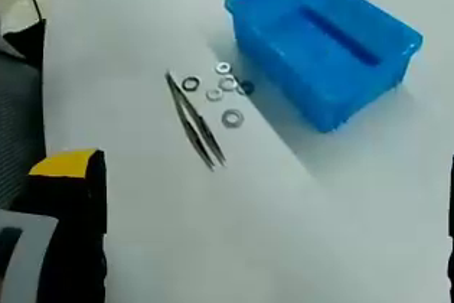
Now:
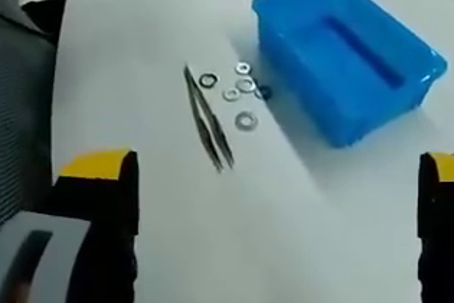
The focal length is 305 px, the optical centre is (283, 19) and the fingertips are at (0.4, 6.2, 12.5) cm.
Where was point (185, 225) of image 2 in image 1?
[183, 226]
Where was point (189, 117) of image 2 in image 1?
[176, 121]
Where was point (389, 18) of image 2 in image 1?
[362, 1]
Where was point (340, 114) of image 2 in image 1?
[322, 100]
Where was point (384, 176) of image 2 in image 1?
[373, 155]
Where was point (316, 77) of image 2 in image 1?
[294, 66]
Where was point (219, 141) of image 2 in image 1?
[208, 141]
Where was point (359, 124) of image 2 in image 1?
[342, 107]
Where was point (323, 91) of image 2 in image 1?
[303, 80]
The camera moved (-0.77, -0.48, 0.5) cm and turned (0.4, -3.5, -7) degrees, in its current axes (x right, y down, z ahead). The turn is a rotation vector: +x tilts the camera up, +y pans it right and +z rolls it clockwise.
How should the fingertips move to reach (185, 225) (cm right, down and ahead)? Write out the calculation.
Match in image 1: (183, 226)
Lens distortion: too large to triangulate
Estimated depth ~ 16.7 cm
Right of the camera ~ -6.7 cm
Down from the camera ~ 14.2 cm
From the fingertips = (right, down, depth) - fingertips = (-6.7, 14.2, 16.7) - (0.4, 6.2, 12.5) = (-7.1, 8.0, 4.2) cm
Between the fingers? no
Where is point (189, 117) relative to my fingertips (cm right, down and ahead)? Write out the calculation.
Match in image 1: (176, 121)
Lens distortion: too large to triangulate
Estimated depth ~ 24.6 cm
Right of the camera ~ -8.1 cm
Down from the camera ~ 8.5 cm
From the fingertips = (right, down, depth) - fingertips = (-8.1, 8.5, 24.6) - (0.4, 6.2, 12.5) = (-8.5, 2.3, 12.1) cm
Between the fingers? no
